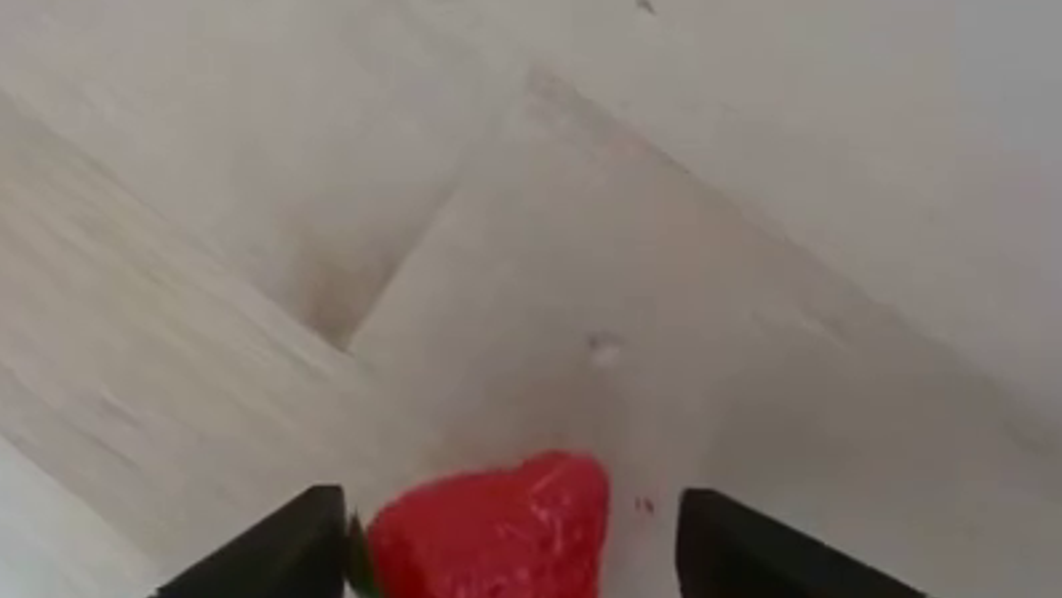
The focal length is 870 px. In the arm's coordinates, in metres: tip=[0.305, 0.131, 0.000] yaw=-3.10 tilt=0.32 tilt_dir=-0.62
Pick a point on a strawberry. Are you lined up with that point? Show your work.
Strawberry: pixel (497, 583)
Going straight down, the gripper lands at: (522, 528)
Error right in the picture ≈ 0.000 m
Error up in the picture ≈ -0.002 m
Picture right, in the arm's axes = (cos(yaw), sin(yaw)) = (cos(-3.10), sin(-3.10)) = (-0.999, -0.042)
Picture up, in the arm's axes = (-sin(yaw), cos(yaw)) = (0.042, -0.999)
Move = error right * picture right + error up * picture up = 0.000 * (-0.999, -0.042) + (-0.002) * (0.042, -0.999) = (0.000, 0.002) m
Goal = tip + move = (0.305, 0.131) + (0.000, 0.002) = (0.305, 0.133) m
Distance to move = sqrt(0.000^2 + 0.002^2) = 0.002 m
Lined up (within 0.02 m)? 0.002 < 0.02, so yes
